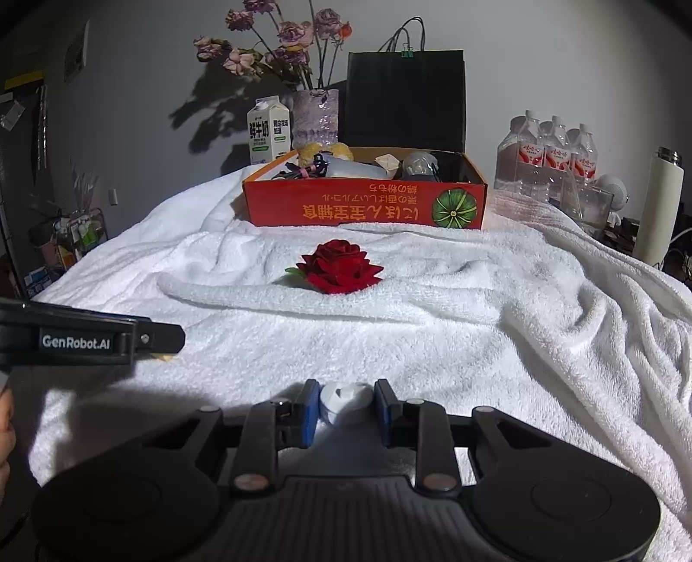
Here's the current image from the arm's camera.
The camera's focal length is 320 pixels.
Measured from the camera, the spot at (92, 151) sits behind the spot at (416, 310) by 95 cm.
Given the spot at (561, 263) and the spot at (136, 218), the farther one from the lens is the spot at (136, 218).
Going straight from the spot at (243, 362) to the spot at (92, 151) covers 186 cm.
Relative to the camera, the spot at (243, 362) sits at a depth of 19 cm.
A straight line from the spot at (136, 218) to the spot at (501, 458) would be 163 cm long.
Between the spot at (456, 78) and the spot at (501, 458), the one that lies farther from the camera is the spot at (456, 78).
The direct distance between the spot at (561, 263) and the spot at (456, 78) works out to 42 cm.
